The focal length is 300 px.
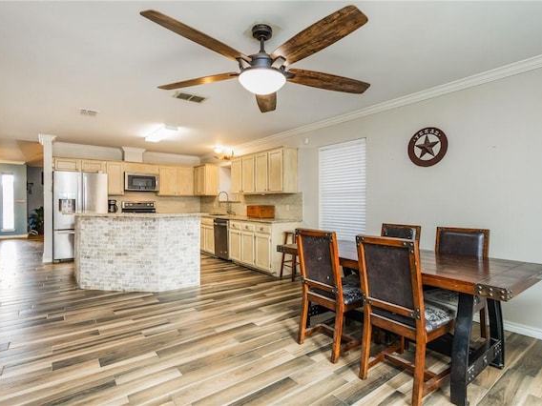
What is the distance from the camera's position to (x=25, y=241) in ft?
30.6

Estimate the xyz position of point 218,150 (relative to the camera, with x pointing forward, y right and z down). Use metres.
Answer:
(6.69, -1.15, -1.16)

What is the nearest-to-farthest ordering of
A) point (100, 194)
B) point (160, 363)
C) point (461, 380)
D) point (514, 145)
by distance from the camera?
point (461, 380) → point (160, 363) → point (514, 145) → point (100, 194)

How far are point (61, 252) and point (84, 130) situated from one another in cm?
245

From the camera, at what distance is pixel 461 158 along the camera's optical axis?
3209 mm

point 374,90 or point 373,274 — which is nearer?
point 373,274

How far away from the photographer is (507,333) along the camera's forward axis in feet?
9.36

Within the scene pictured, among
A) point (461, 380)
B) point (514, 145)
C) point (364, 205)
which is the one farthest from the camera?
point (364, 205)

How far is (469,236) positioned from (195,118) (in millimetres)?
3936

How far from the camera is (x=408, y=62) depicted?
278cm

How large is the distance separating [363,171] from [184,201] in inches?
212

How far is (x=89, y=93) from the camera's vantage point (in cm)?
365

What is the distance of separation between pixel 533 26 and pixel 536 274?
1.82m

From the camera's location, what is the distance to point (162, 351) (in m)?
2.52

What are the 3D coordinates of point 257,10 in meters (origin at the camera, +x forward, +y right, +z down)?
(2.04, -0.09, -1.29)

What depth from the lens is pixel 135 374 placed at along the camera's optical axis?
7.17 feet

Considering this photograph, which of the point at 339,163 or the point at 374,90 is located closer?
the point at 374,90

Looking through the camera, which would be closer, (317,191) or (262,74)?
(262,74)

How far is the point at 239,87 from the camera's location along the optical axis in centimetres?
344

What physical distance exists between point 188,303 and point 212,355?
1.33 m

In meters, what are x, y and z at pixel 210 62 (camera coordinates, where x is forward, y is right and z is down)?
(2.80, -0.55, -1.29)

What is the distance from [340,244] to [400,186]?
4.07ft

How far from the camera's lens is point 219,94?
368 cm
